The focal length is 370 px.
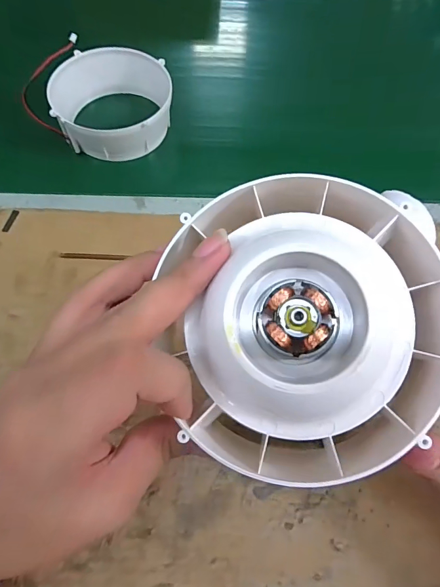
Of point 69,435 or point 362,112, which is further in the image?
point 362,112

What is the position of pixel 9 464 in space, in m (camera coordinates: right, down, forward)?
(-0.071, 0.057, 0.125)

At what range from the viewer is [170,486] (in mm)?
283

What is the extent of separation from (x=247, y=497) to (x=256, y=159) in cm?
85.5

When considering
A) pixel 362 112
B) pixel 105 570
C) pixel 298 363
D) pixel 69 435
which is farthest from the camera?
pixel 362 112

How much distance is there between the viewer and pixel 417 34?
2.533 ft

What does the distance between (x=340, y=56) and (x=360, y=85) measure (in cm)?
7.8

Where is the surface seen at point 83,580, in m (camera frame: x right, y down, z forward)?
(-0.094, 0.198, 0.256)

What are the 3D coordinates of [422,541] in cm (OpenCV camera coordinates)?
(14.9, 18.2, 27.0)

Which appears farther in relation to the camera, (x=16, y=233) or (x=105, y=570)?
(x=16, y=233)

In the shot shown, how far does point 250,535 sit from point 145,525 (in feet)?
0.25

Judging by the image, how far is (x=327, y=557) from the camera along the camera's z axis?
26.3cm

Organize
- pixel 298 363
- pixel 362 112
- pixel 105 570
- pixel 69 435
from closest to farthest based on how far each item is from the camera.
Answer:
pixel 69 435, pixel 298 363, pixel 105 570, pixel 362 112

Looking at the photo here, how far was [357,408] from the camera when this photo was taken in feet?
0.48

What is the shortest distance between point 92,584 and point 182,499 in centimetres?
7.8

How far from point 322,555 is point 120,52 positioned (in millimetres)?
512

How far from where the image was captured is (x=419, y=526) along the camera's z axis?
0.28m

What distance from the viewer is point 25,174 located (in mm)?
717

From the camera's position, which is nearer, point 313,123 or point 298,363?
point 298,363

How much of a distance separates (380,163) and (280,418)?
3.211 ft

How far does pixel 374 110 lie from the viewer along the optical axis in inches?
34.76

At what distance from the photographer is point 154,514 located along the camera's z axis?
273 mm

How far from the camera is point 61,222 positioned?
371mm
